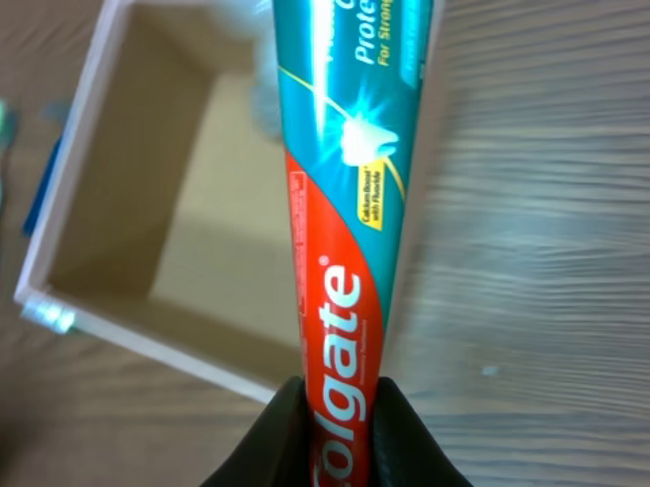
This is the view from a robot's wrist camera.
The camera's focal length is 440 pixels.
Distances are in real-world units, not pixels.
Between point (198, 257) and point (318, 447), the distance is 267 mm.
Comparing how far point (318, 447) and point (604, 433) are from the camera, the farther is point (604, 433).
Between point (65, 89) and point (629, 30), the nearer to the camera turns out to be point (629, 30).
